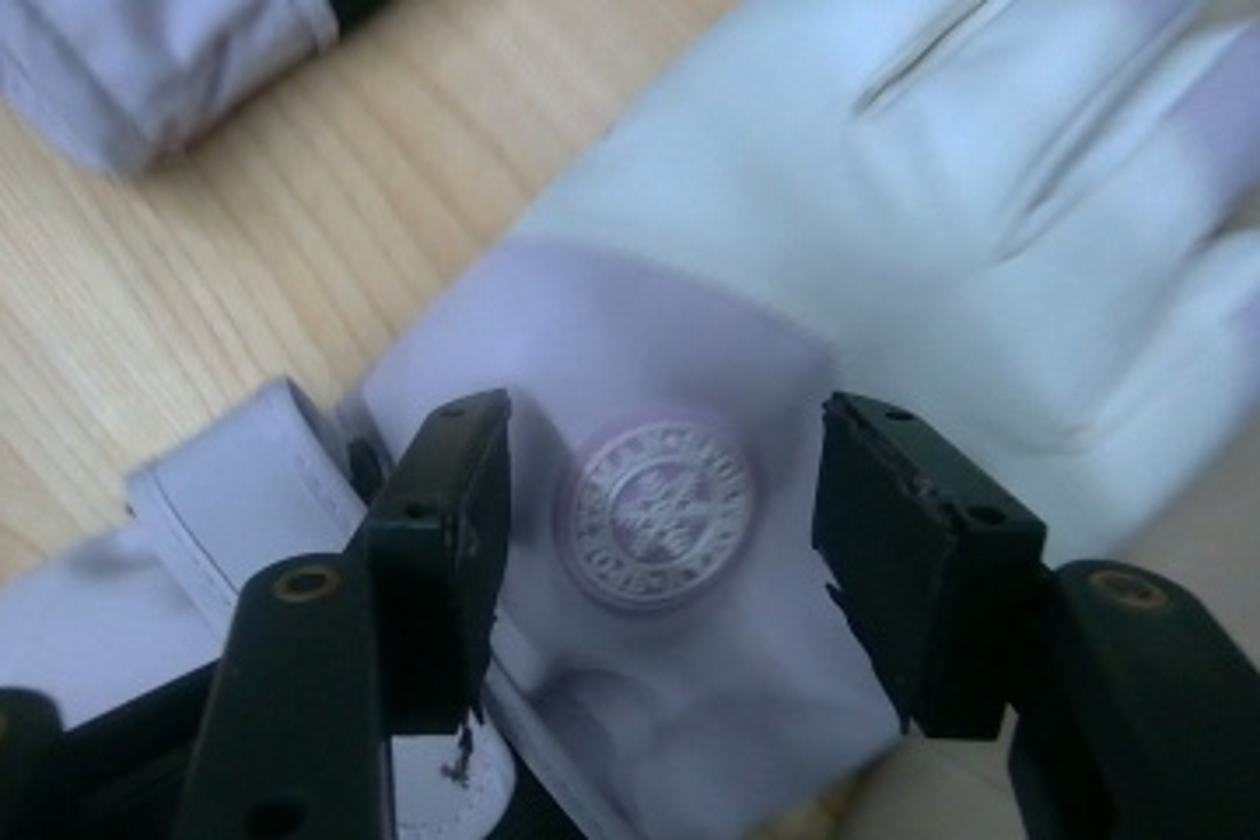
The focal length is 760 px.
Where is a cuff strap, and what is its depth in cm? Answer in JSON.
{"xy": [229, 505], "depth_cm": 10.5}
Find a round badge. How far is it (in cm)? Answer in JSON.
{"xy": [656, 512], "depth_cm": 12.3}
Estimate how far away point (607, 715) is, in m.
0.131
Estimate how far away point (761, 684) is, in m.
0.117
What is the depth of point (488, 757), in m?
0.116
